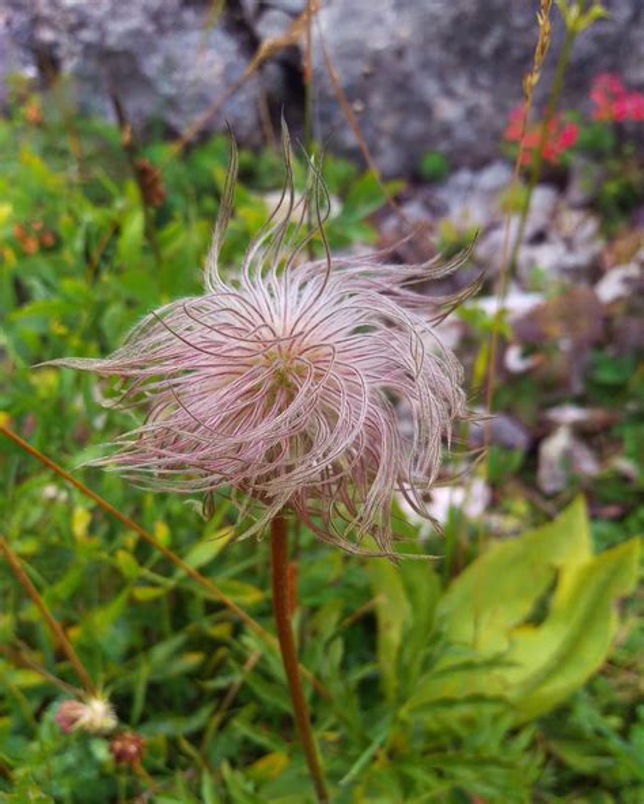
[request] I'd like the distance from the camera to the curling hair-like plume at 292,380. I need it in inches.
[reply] 7.1 in
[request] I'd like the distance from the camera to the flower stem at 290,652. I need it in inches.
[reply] 7.4 in
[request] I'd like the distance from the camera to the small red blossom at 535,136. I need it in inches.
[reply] 19.2 in
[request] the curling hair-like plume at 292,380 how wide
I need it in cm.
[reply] 5.7 cm
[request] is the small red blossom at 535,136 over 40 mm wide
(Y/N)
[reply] N
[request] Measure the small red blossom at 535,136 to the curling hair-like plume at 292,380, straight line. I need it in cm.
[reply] 33.5 cm
